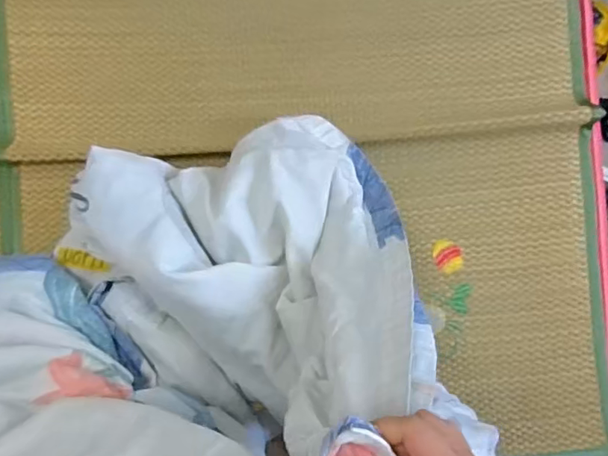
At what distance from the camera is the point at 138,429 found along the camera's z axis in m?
0.425

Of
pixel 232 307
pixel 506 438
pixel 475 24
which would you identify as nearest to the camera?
pixel 232 307

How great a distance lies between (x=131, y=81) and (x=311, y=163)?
0.956 ft

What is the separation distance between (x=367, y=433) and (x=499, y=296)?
0.430 metres

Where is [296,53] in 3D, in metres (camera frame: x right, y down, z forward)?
(-0.005, -0.222, 0.716)

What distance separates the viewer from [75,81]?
2.383 ft

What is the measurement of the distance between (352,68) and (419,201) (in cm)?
19.0

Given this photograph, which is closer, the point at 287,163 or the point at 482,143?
the point at 287,163

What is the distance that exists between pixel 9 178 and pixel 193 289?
0.330 metres

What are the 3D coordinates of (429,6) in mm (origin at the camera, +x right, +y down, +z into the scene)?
(162, -278, 691)

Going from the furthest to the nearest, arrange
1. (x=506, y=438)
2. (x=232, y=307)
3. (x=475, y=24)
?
(x=475, y=24), (x=506, y=438), (x=232, y=307)

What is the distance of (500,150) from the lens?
65.5 cm

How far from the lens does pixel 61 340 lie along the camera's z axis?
1.908ft

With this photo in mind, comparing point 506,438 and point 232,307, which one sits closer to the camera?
point 232,307

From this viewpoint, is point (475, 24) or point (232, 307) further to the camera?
point (475, 24)

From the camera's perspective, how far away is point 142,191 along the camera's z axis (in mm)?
583

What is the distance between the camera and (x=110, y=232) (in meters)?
0.564

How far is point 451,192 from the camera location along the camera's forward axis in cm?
66.4

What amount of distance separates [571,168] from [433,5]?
0.268m

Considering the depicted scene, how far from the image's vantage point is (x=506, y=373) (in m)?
0.630

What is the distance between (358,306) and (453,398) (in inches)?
5.71

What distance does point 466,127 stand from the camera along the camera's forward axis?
0.629 m

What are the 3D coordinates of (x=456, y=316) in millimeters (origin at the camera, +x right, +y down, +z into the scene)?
(192, 111, 644)
